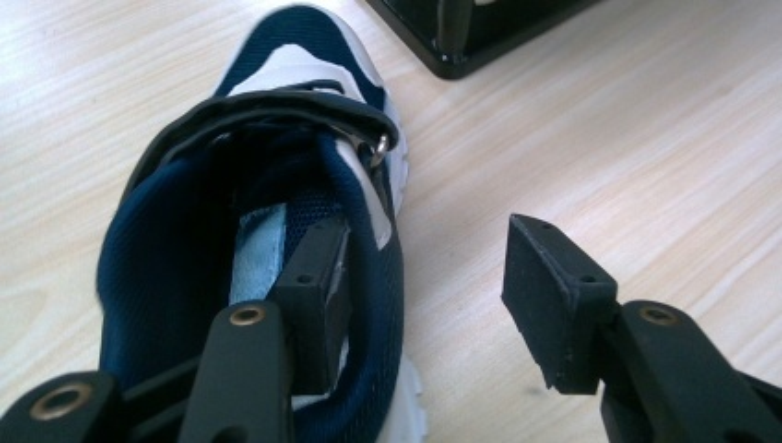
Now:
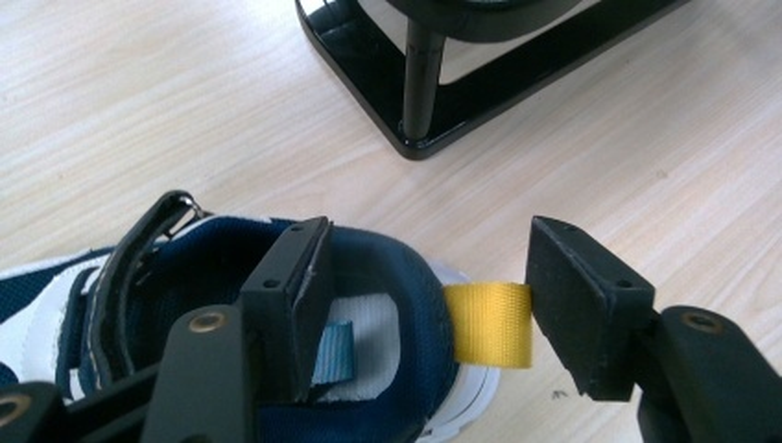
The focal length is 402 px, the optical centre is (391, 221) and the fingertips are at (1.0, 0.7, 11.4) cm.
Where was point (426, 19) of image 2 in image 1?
out of view
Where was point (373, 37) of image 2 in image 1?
out of view
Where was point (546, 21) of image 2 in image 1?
out of view
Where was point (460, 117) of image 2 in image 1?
[498, 33]
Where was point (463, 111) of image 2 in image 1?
[502, 28]
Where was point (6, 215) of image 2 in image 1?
[43, 134]
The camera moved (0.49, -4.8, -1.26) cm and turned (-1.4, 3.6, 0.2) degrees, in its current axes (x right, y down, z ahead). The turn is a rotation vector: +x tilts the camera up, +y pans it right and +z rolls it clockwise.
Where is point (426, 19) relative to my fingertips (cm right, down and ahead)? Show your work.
Same point in image 1: out of view, so can't triangulate
Estimated depth ≈ 14.6 cm
Right of the camera = (x − centre x) × depth / focal length = (426 − 391) × 14.6 / 402 = 1.3 cm
Down from the camera = (y − centre y) × depth / focal length = (19 − 221) × 14.6 / 402 = -7.3 cm
Offset = (right, down, depth) − fingertips = (1.3, -7.3, 14.6) − (1.0, 0.7, 11.4) = (0.3, -8.0, 3.2) cm
Between the fingers? no
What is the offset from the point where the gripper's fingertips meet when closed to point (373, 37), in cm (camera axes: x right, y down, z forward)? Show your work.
Same point in image 1: out of view, so can't triangulate
Estimated depth ≈ 25.3 cm
Right of the camera = (x − centre x) × depth / focal length = (373 − 391) × 25.3 / 402 = -1.1 cm
Down from the camera = (y − centre y) × depth / focal length = (37 − 221) × 25.3 / 402 = -11.6 cm
Offset = (right, down, depth) − fingertips = (-1.1, -11.6, 25.3) − (1.0, 0.7, 11.4) = (-2.1, -12.3, 13.9) cm
Between the fingers? no
